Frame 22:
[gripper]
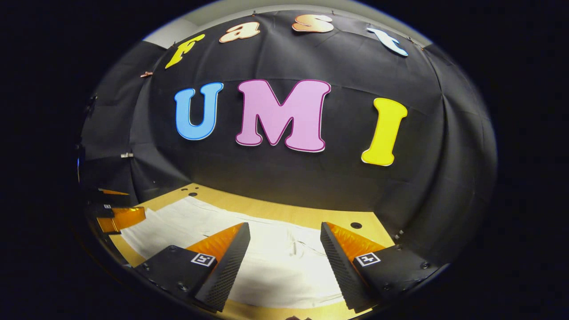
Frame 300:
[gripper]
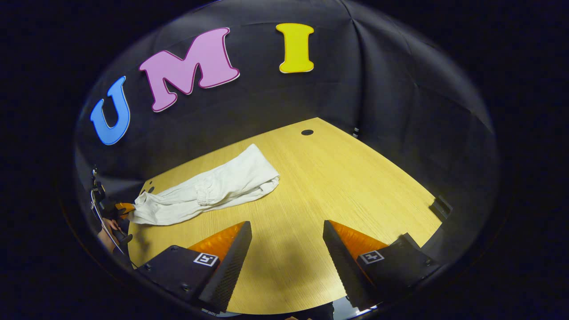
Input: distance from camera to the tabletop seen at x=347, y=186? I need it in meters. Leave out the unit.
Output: 0.362
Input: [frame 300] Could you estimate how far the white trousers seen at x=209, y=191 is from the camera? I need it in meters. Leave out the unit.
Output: 0.365
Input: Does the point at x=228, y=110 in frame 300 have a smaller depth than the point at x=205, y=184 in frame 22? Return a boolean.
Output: true
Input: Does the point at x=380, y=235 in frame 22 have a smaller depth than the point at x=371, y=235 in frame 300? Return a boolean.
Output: false
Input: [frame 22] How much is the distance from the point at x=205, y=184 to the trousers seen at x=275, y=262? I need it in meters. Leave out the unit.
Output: 0.626
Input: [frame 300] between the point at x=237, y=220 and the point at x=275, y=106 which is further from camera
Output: point at x=275, y=106
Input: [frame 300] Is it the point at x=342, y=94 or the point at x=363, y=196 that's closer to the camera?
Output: point at x=363, y=196
